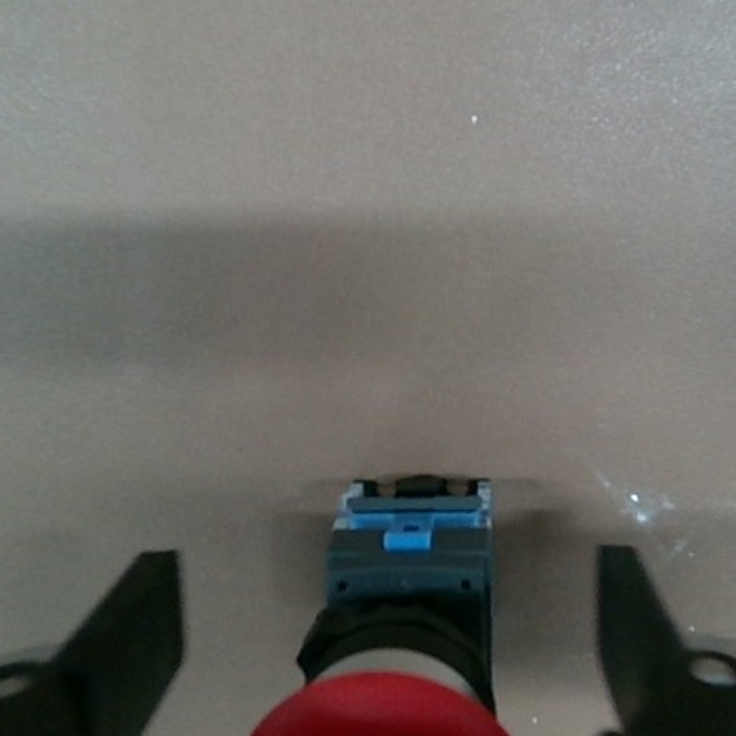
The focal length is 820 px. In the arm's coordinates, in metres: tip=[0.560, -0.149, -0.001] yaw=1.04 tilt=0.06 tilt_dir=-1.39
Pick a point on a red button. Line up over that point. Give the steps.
Red button: at (397, 688)
Going straight down, the gripper lands at: (400, 533)
Offset right in the picture ≈ 0.006 m
Offset up in the picture ≈ 0.013 m (as if seen from straight overhead; perspective puts the point's pixel below the landing spot)
Picture right, in the arm's axes = (cos(yaw), sin(yaw)) = (cos(1.04), sin(1.04)) = (0.506, 0.862)
Picture up, in the arm's axes = (-sin(yaw), cos(yaw)) = (-0.862, 0.506)
Move = offset right × picture right + offset up × picture up = 0.006 × (0.506, 0.862) + 0.013 × (-0.862, 0.506) = (-0.008, 0.012) m
Target = tip + move = (0.560, -0.149) + (-0.008, 0.012) = (0.552, -0.137) m
Distance to move = √((-0.008)² + 0.012²) = 0.014 m
Already lined up (within 0.02 m)? 0.014 < 0.02, so yes
